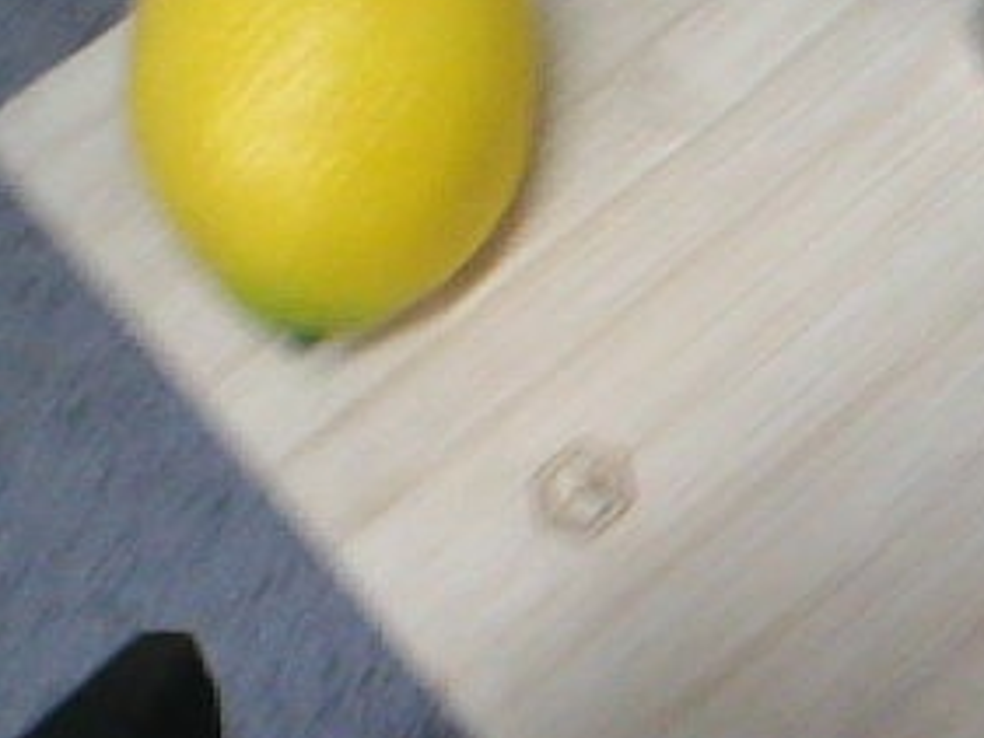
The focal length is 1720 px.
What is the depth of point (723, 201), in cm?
30.8
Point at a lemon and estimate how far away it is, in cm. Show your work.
Position in the image: (330, 1)
Edge pixels: (131, 85), (537, 85)
Apparent span = 537 - 131 = 406 px
Physical span ~ 6.3 cm
Depth = focal length * physical span / apparent span = 1720 * 6.3 / 406 = 26.7 cm
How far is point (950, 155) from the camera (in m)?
0.31
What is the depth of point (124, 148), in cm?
32.6
